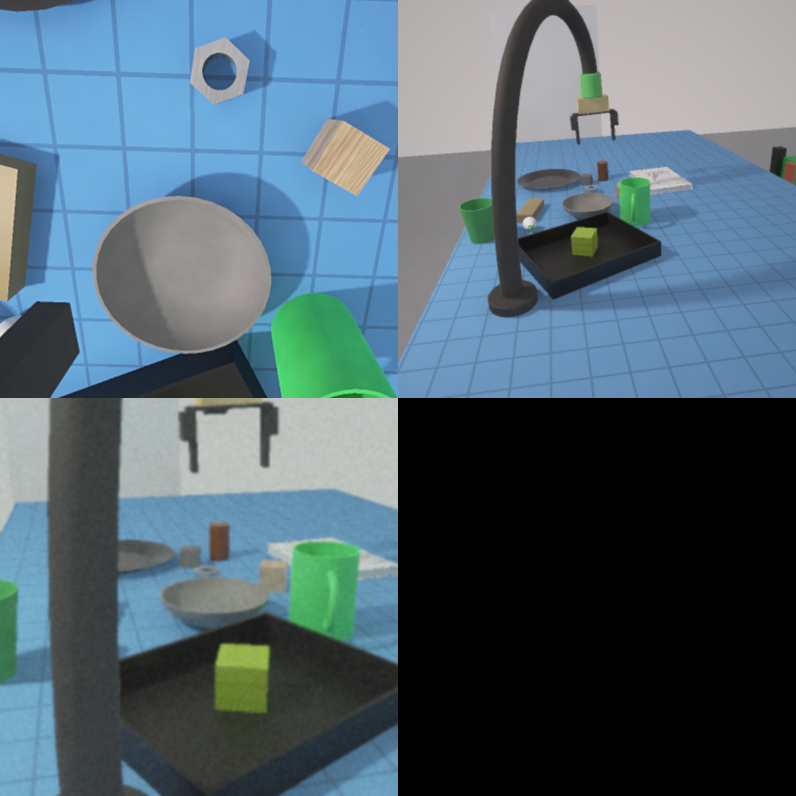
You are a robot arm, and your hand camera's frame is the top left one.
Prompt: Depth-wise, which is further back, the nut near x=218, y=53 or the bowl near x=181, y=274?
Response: The bowl, I'd say.

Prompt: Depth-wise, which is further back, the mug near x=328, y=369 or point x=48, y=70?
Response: Point x=48, y=70, I'd say.

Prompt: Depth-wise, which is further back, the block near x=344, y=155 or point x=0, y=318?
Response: Point x=0, y=318, I'd say.

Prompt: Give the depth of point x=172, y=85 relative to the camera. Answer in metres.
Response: It's roughly 0.247 metres from the lens.

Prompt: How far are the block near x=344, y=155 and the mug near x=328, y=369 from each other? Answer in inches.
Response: Around 5.8 inches, point to point.

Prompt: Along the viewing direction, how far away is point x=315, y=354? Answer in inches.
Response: Depth: 8.5 inches.

